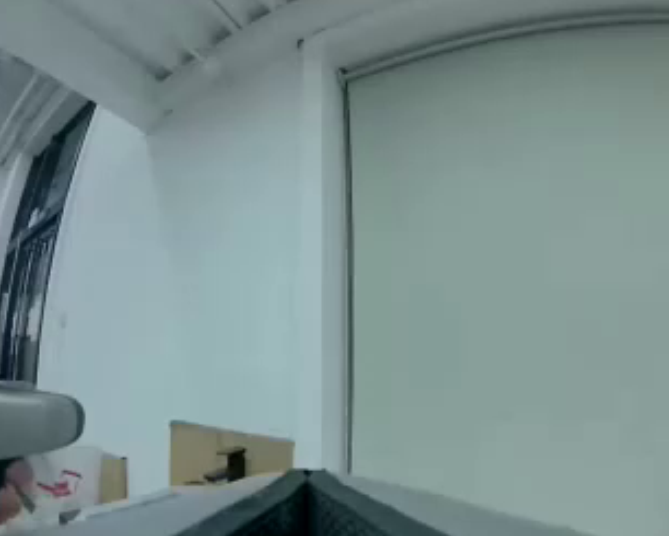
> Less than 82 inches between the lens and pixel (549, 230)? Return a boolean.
true
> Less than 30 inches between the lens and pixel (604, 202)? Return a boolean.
false
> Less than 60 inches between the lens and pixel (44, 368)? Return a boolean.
false
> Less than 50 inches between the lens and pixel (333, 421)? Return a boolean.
true
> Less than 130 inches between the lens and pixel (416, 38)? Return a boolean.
true
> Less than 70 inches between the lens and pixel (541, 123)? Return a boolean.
true
